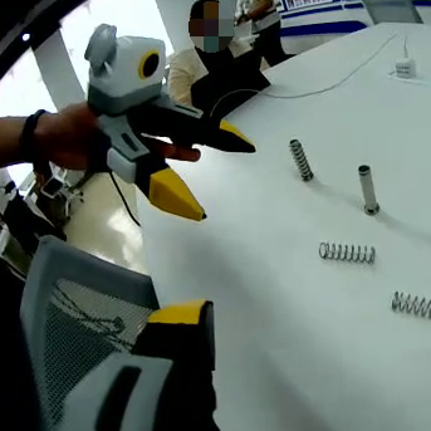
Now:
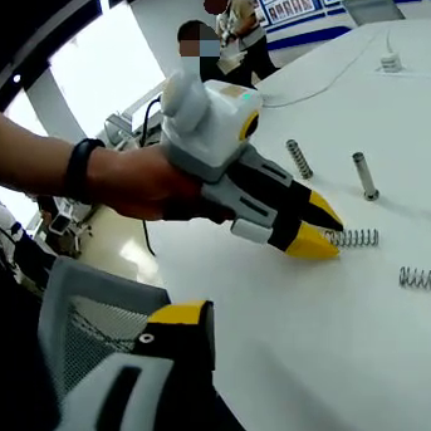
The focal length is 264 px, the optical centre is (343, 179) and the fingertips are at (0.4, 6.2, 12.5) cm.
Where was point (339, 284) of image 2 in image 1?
[331, 300]
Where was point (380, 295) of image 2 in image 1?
[371, 317]
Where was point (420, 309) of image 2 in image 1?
[409, 336]
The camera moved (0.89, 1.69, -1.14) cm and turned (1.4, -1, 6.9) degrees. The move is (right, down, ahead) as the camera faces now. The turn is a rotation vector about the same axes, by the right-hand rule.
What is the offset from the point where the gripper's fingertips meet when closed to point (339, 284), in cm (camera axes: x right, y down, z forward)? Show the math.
In image 1: (331, 300)
Lens distortion: too large to triangulate
Depth ≈ 22.0 cm
Right of the camera ≈ -0.3 cm
Down from the camera ≈ 9.3 cm
From the fingertips = (right, down, depth) − fingertips = (-0.3, 9.3, 22.0) − (0.4, 6.2, 12.5) = (-0.7, 3.1, 9.5) cm
Would closing now pinch that exact spot? no
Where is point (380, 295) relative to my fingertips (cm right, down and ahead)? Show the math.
In image 1: (371, 317)
Lens distortion: too large to triangulate
Depth ≈ 20.1 cm
Right of the camera ≈ 3.0 cm
Down from the camera ≈ 9.6 cm
From the fingertips = (right, down, depth) − fingertips = (3.0, 9.6, 20.1) − (0.4, 6.2, 12.5) = (2.6, 3.4, 7.6) cm
Would closing now pinch that exact spot? no
